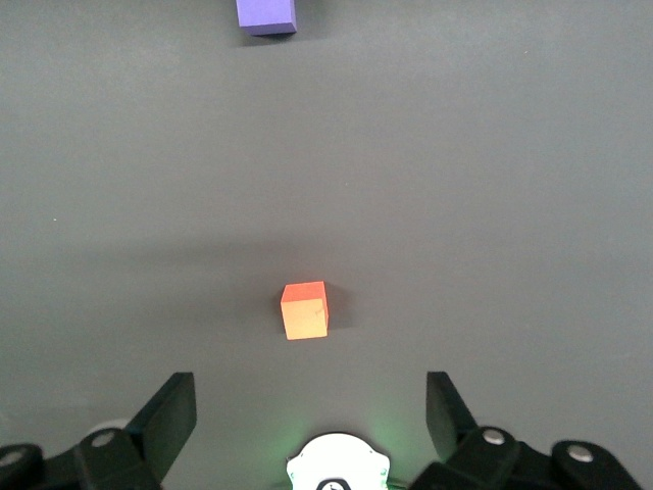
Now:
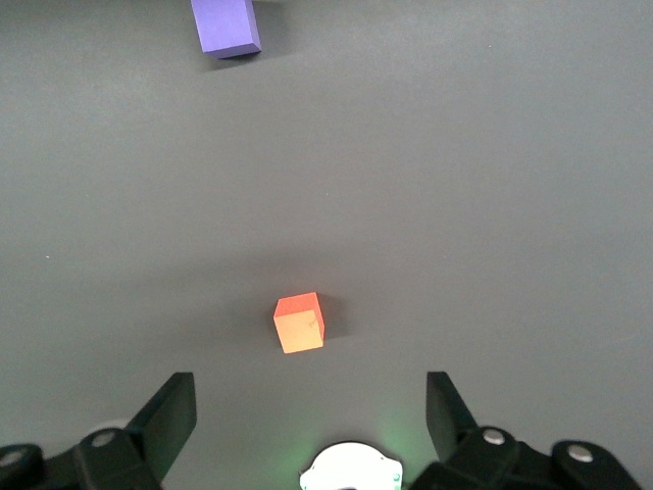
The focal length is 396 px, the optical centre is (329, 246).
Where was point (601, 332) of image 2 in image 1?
[599, 347]
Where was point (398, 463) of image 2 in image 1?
[386, 458]
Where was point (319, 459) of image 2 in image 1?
[308, 448]
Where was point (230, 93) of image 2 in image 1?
[259, 71]
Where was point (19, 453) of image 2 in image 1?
on the gripper
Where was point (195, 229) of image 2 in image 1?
[209, 206]
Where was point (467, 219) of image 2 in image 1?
[483, 224]
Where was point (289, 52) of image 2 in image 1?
[324, 36]
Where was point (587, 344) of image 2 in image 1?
[584, 358]
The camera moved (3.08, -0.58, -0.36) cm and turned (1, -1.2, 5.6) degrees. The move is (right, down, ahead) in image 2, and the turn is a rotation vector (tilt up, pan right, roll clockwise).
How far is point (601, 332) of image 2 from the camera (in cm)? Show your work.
Match in image 1: (599, 347)
Lens distortion: small
With the camera's turn undone = (599, 347) rotated by (-1, 1.2, -5.6) degrees = (622, 328)
Shift in x = 622 - 601 = 21 px
Pixels from centre = 622 - 329 = 293 px
Depth = (focal length * move right - pixels from centre * move ahead) / shift = (396 * 3.08 - 293 * (-0.36)) / 21 = (1219.68 - (-105.48)) / 21 = 1325.16 / 21 = 63.1 cm
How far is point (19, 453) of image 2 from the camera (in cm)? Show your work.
Match in image 1: it moves with the camera, so can't triangulate
Depth by eye: about 9.9 cm
